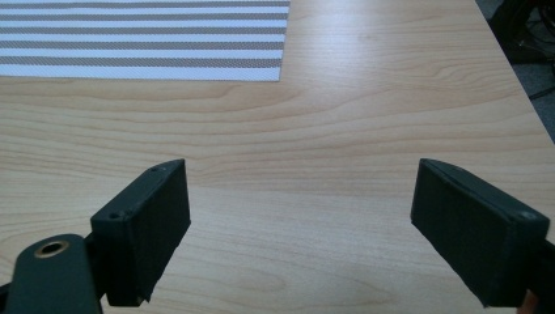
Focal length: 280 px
Is point x=530, y=281 further away from the camera than point x=237, y=191? (yes/no)
no
Is point x=424, y=213 further away from the camera than point x=170, y=110? (yes/no)
no
Is point x=96, y=182 further away from the camera than point x=142, y=190? (yes/no)
yes
Tell me how far into the scene point x=111, y=35 sits, measured from the camera. I need it in centimetres. A rough figure will do. Leave out the unit.
26
What's the distance between point x=424, y=213 and point x=142, y=190 in centimetres? A rough figure will do. Leave out the unit.
8
Find the distance between point x=96, y=182 and point x=170, y=110. I need it in centimetres. A rough figure will do. Leave out the unit.
7
